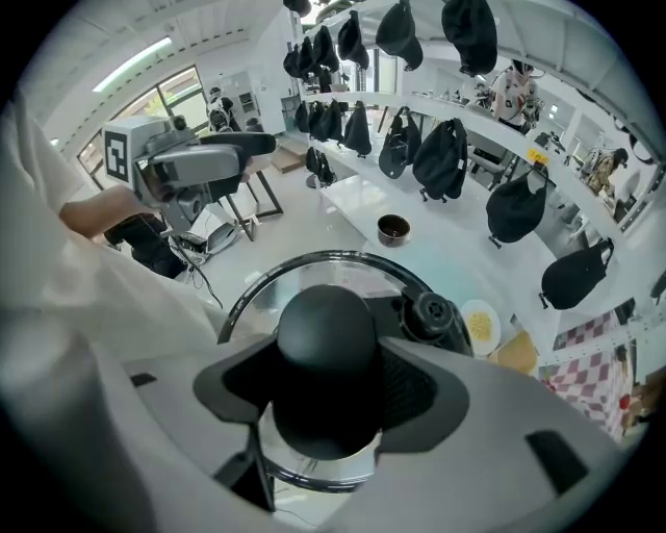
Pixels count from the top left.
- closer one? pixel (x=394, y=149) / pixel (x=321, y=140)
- pixel (x=394, y=149)
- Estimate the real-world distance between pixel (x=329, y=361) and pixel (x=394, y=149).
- 75.9 centimetres
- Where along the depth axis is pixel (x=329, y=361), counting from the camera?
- 8.1 centimetres
